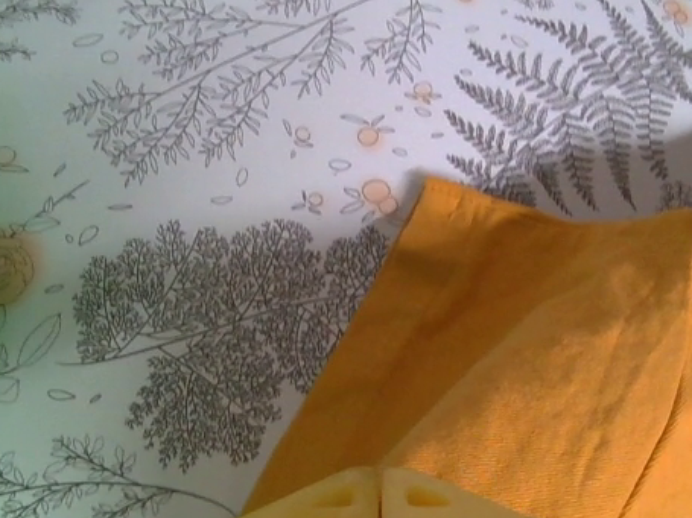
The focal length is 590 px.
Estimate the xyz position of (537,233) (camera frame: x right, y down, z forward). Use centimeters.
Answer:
(7.7, -1.0, 23.5)

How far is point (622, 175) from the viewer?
10.01 inches

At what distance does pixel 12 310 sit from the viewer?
208 mm

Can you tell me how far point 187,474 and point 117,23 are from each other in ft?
0.587

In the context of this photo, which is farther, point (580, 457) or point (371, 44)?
point (371, 44)

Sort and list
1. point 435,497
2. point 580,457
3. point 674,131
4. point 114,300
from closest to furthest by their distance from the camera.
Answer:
point 435,497, point 580,457, point 114,300, point 674,131

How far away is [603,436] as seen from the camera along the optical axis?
0.472ft

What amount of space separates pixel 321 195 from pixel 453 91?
7.6 centimetres

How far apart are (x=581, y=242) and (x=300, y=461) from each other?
0.134m

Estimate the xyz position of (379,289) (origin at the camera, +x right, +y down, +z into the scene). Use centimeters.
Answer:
(1.3, 1.2, 22.5)

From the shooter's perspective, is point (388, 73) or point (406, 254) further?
point (388, 73)

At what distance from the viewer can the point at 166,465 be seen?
0.199 meters

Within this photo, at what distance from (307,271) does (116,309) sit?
0.228 ft

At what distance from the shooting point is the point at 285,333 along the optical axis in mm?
217

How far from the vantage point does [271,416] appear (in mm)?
208

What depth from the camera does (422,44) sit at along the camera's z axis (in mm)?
261

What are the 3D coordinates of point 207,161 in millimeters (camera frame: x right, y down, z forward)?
(-53, -38, 233)

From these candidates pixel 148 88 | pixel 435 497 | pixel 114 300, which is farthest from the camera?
pixel 148 88

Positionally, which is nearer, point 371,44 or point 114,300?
point 114,300

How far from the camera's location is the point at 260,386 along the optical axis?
210mm

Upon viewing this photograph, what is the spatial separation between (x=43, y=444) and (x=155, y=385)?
0.040m

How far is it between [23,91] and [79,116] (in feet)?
0.076

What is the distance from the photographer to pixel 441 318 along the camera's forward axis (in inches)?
8.72
